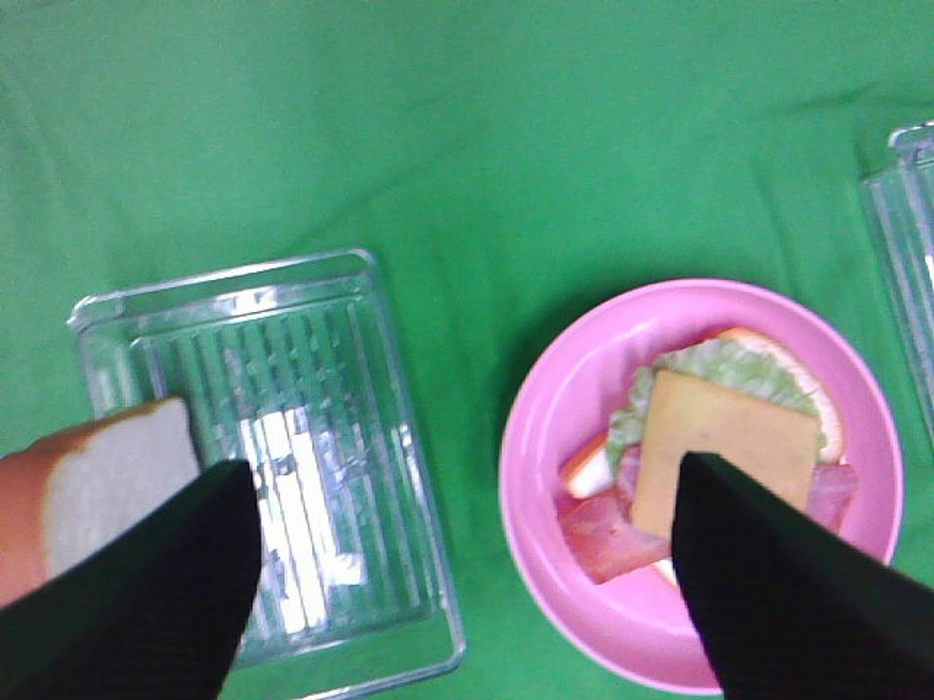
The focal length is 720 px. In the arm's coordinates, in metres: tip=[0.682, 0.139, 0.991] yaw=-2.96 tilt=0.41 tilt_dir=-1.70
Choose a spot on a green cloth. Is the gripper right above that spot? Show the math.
Green cloth: pixel (533, 159)
Spot straight below the gripper: (388, 391)
Error right in the image ≈ 0.076 m
Error up in the image ≈ 0.125 m
Image right, in the arm's axes = (cos(yaw), sin(yaw)) = (cos(-2.96), sin(-2.96)) = (-0.984, -0.181)
Image up, in the arm's axes = (-sin(yaw), cos(yaw)) = (0.181, -0.984)
Move = error right · image right + error up · image up = 0.076 · (-0.984, -0.181) + 0.125 · (0.181, -0.984) = (-0.052, -0.137) m
New position = tip + move = (0.682, 0.139) + (-0.052, -0.137) = (0.630, 0.002) m
Length of the move = √((-0.052)² + (-0.137)²) = 0.147 m
Lined up (within 0.02 m)? 0.147 ≥ 0.02, so no
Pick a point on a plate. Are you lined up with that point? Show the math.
Plate: pixel (631, 623)
Spot straight below the gripper: (388, 391)
Error right in the image ≈ 0.126 m
Error up in the image ≈ -0.117 m
Image right, in the arm's axes = (cos(yaw), sin(yaw)) = (cos(-2.96), sin(-2.96)) = (-0.984, -0.181)
Image up, in the arm's axes = (-sin(yaw), cos(yaw)) = (0.181, -0.984)
Move = error right · image right + error up · image up = 0.126 · (-0.984, -0.181) + (-0.117) · (0.181, -0.984) = (-0.145, 0.092) m
New position = tip + move = (0.682, 0.139) + (-0.145, 0.092) = (0.537, 0.231) m
Length of the move = √((-0.145)² + 0.092²) = 0.172 m
Lined up (within 0.02 m)? 0.172 ≥ 0.02, so no
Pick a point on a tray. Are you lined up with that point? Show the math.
Tray: pixel (278, 350)
Spot straight below the gripper: (388, 391)
Error right in the image ≈ -0.056 m
Error up in the image ≈ 0.020 m
Image right, in the arm's axes = (cos(yaw), sin(yaw)) = (cos(-2.96), sin(-2.96)) = (-0.984, -0.181)
Image up, in the arm's axes = (-sin(yaw), cos(yaw)) = (0.181, -0.984)
Move = error right · image right + error up · image up = -0.056 · (-0.984, -0.181) + 0.020 · (0.181, -0.984) = (0.059, -0.010) m
New position = tip + move = (0.682, 0.139) + (0.059, -0.010) = (0.741, 0.129) m
Length of the move = √(0.059² + (-0.010)²) = 0.060 m
Lined up (within 0.02 m)? 0.060 ≥ 0.02, so no
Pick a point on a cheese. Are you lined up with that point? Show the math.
Cheese: pixel (766, 438)
Spot straight below the gripper: (388, 391)
Error right in the image ≈ 0.187 m
Error up in the image ≈ -0.019 m
Image right, in the arm's axes = (cos(yaw), sin(yaw)) = (cos(-2.96), sin(-2.96)) = (-0.984, -0.181)
Image up, in the arm's axes = (-sin(yaw), cos(yaw)) = (0.181, -0.984)
Move = error right · image right + error up · image up = 0.187 · (-0.984, -0.181) + (-0.019) · (0.181, -0.984) = (-0.187, -0.015) m
New position = tip + move = (0.682, 0.139) + (-0.187, -0.015) = (0.495, 0.124) m
Length of the move = √((-0.187)² + (-0.015)²) = 0.188 m
Lined up (within 0.02 m)? 0.188 ≥ 0.02, so no
